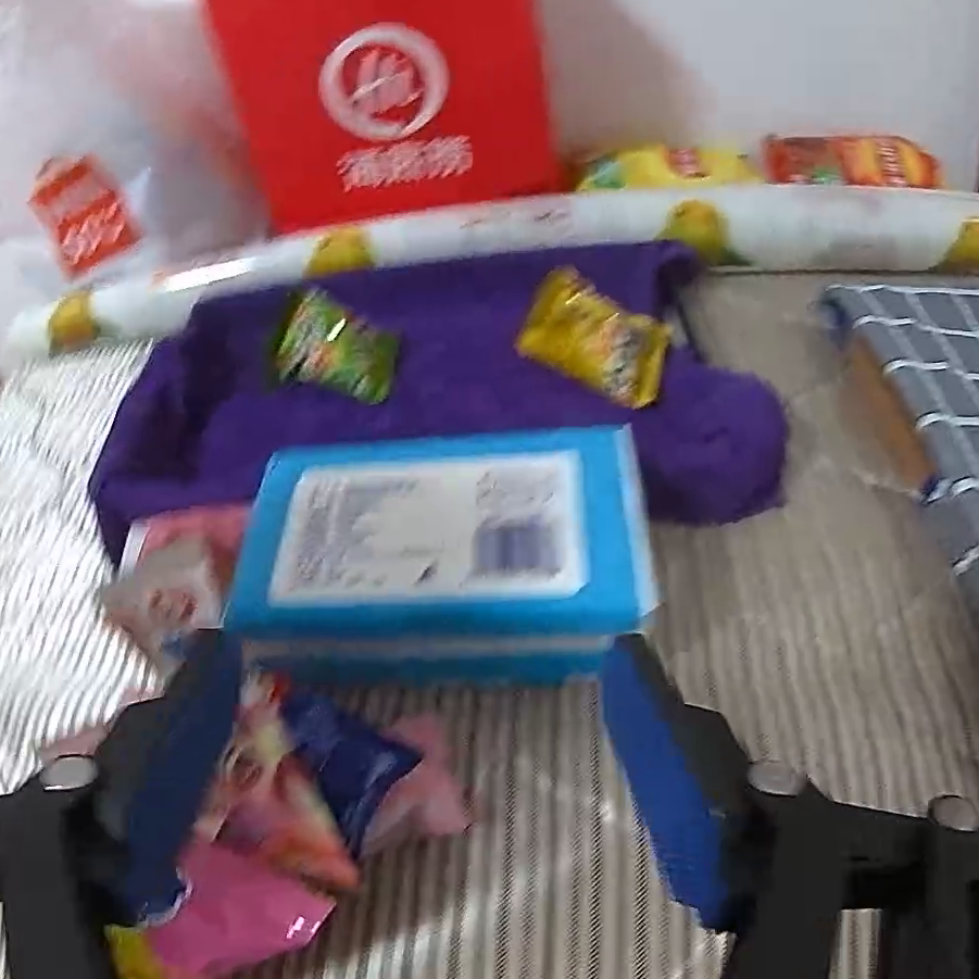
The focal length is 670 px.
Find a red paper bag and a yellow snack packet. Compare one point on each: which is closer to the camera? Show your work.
Red paper bag: pixel (385, 71), depth ≈ 40.7 cm
Yellow snack packet: pixel (602, 346), depth ≈ 35.1 cm
Comparison: 35.1 < 40.7
Closer to the camera: yellow snack packet
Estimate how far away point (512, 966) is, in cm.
18.2
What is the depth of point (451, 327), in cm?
44.1
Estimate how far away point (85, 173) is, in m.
0.45
